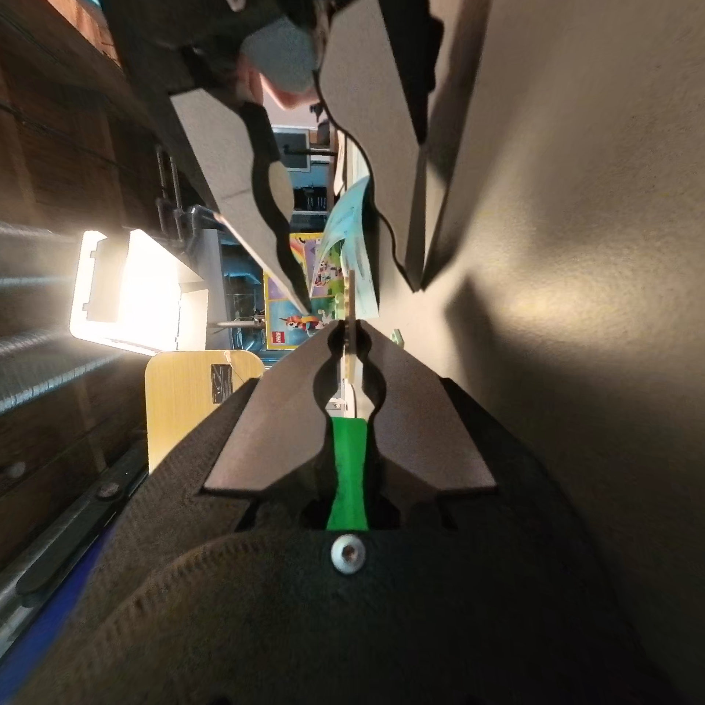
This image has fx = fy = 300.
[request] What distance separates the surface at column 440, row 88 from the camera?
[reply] 12.4cm
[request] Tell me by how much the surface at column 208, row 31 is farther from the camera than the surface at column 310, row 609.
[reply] 4.7cm
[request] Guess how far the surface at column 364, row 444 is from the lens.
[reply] 30.5cm
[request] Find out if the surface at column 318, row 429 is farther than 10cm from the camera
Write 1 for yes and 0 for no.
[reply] 0
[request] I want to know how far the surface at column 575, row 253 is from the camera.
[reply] 6.1cm
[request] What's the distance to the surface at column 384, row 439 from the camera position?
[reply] 7.5cm
